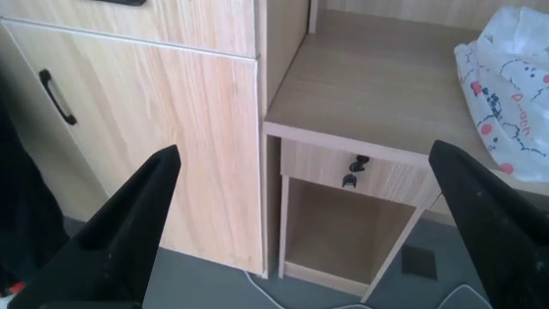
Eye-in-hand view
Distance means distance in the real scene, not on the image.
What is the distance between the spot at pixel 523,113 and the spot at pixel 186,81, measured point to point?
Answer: Approx. 50.4 cm
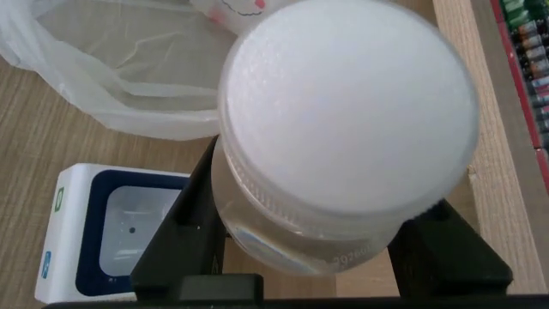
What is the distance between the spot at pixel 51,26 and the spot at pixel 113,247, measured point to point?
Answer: Approx. 20.8 cm
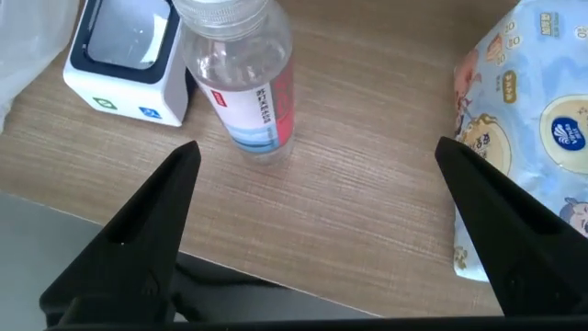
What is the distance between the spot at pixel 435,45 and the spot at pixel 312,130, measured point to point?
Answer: Approx. 16.4 cm
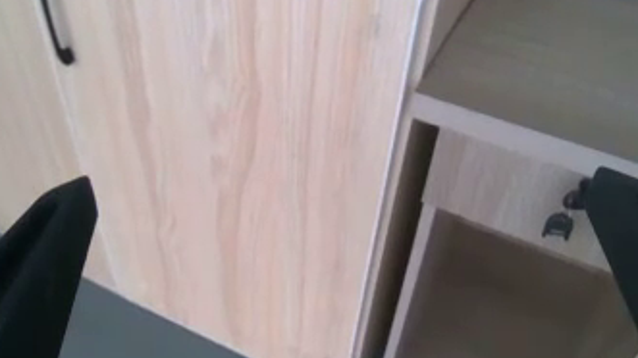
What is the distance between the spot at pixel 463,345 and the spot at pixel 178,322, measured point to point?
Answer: Approx. 48.8 cm
